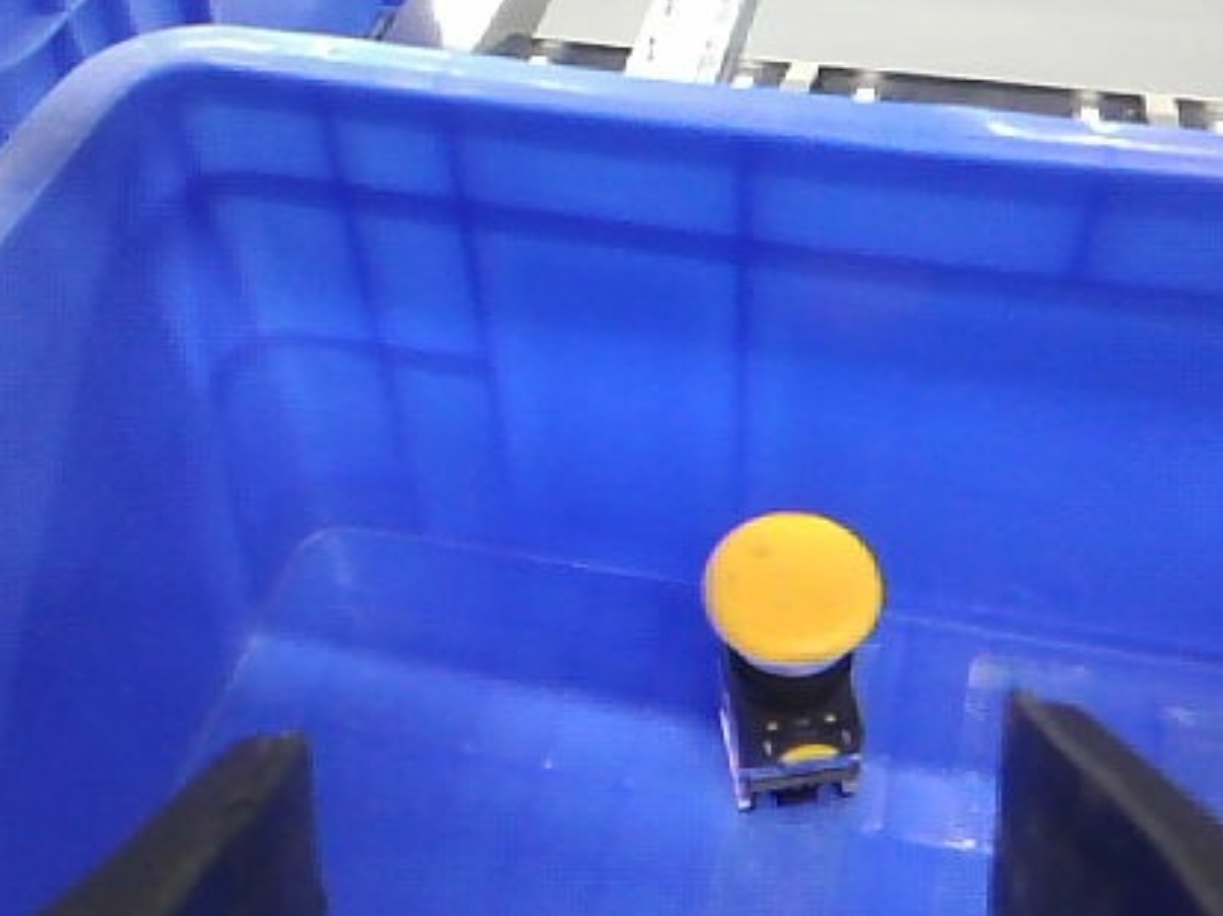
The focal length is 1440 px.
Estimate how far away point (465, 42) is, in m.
0.56
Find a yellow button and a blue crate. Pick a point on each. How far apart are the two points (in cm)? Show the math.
Yellow button: pixel (790, 586), depth ~ 30.2 cm
Blue crate: pixel (335, 388), depth ~ 36.4 cm
Gap in the image plane ~ 11.7 cm
Depth gap = 36.4 - 30.2 = 6.2 cm
Distance = sqrt(gap in the image plane**2 + depth gap**2) = sqrt(11.7**2 + 6.2**2) = 13.2 cm
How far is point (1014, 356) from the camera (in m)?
0.30
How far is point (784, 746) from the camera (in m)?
0.32
